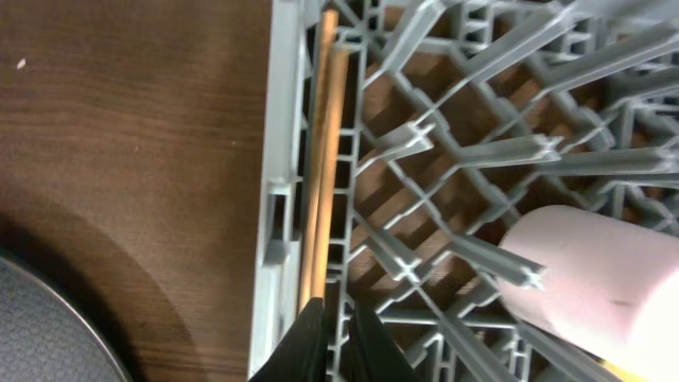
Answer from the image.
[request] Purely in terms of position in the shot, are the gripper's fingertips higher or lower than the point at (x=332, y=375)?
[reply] higher
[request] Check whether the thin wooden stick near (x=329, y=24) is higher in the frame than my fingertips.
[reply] yes
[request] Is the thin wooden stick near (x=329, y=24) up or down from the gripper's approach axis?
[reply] up
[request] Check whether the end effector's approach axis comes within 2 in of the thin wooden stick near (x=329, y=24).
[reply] no
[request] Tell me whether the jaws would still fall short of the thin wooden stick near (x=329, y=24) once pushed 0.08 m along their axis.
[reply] yes
